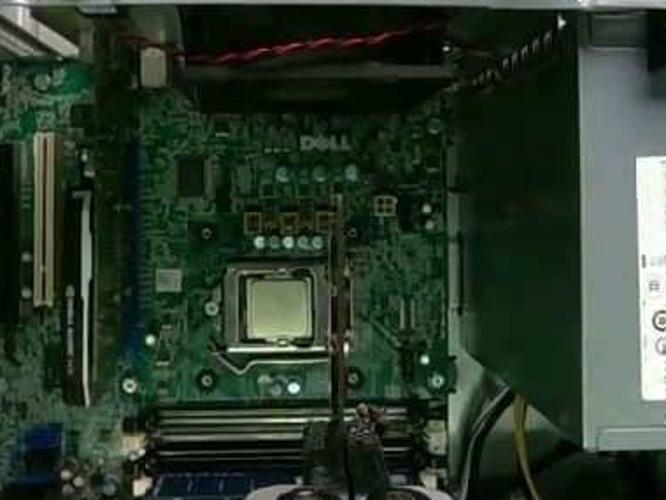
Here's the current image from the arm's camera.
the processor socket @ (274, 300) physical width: 5.2 cm.
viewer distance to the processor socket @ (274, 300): 35.3 cm.
